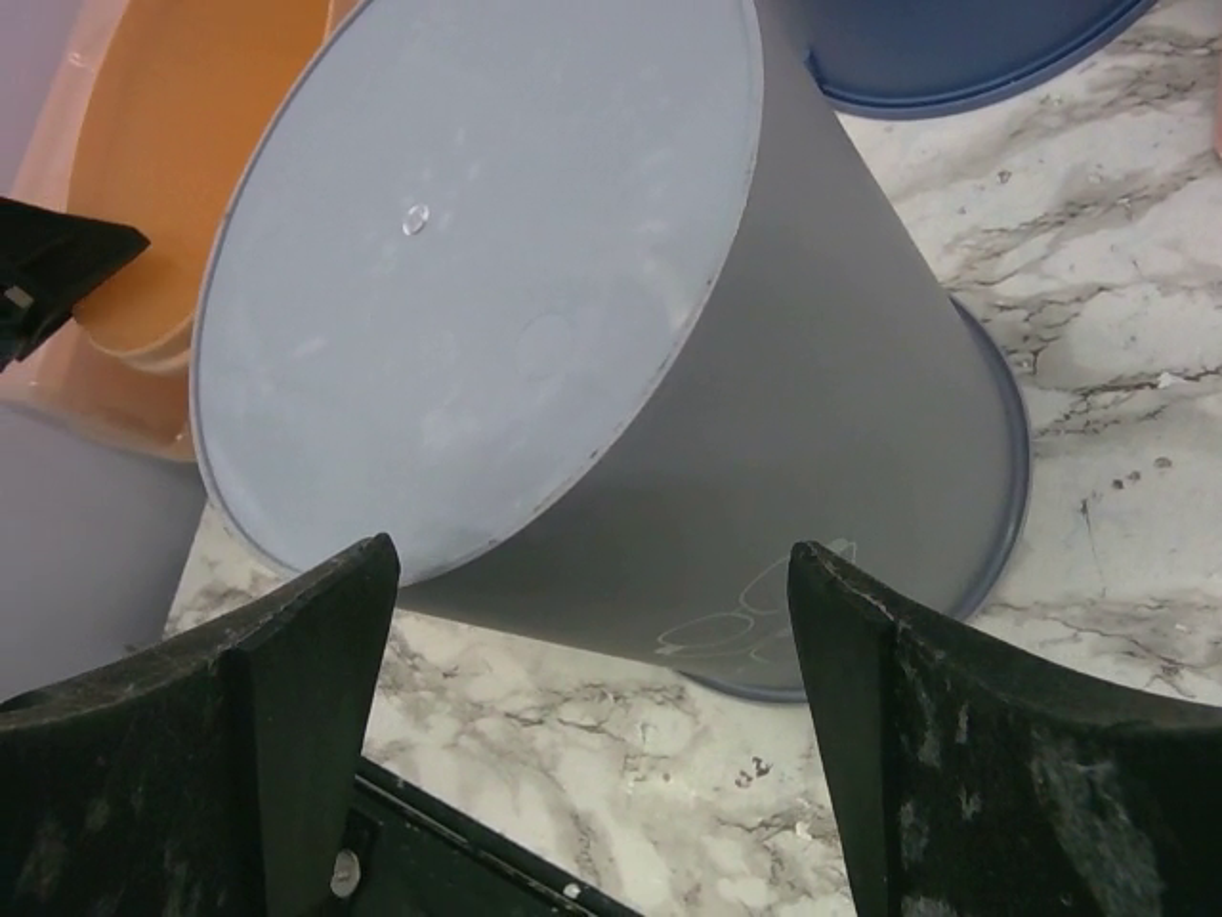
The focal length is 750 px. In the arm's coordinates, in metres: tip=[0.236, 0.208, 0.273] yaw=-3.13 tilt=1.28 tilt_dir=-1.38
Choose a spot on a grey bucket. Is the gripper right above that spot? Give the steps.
Grey bucket: at (516, 287)
Spot straight below the gripper: (702, 599)
Error right in the image ≈ -0.011 m
Error up in the image ≈ 0.062 m
Image right, in the arm's axes = (cos(yaw), sin(yaw)) = (cos(-3.13), sin(-3.13)) = (-1.000, -0.012)
Image up, in the arm's axes = (-sin(yaw), cos(yaw)) = (0.012, -1.000)
Move = error right × image right + error up × image up = -0.011 × (-1.000, -0.012) + 0.062 × (0.012, -1.000) = (0.012, -0.062) m
New position = tip + move = (0.236, 0.208) + (0.012, -0.062) = (0.248, 0.146) m
Length of the move = √(0.012² + (-0.062)²) = 0.063 m
Lined up (within 0.02 m)? 0.063 ≥ 0.02, so no
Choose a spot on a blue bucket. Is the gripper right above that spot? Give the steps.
Blue bucket: at (955, 48)
Spot straight below the gripper: (702, 599)
Error right in the image ≈ 0.083 m
Error up in the image ≈ 0.297 m
Image right, in the arm's axes = (cos(yaw), sin(yaw)) = (cos(-3.13), sin(-3.13)) = (-1.000, -0.012)
Image up, in the arm's axes = (-sin(yaw), cos(yaw)) = (0.012, -1.000)
Move = error right × image right + error up × image up = 0.083 × (-1.000, -0.012) + 0.297 × (0.012, -1.000) = (-0.079, -0.298) m
New position = tip + move = (0.236, 0.208) + (-0.079, -0.298) = (0.157, -0.090) m
Length of the move = √((-0.079)² + (-0.298)²) = 0.308 m
Lined up (within 0.02 m)? 0.308 ≥ 0.02, so no
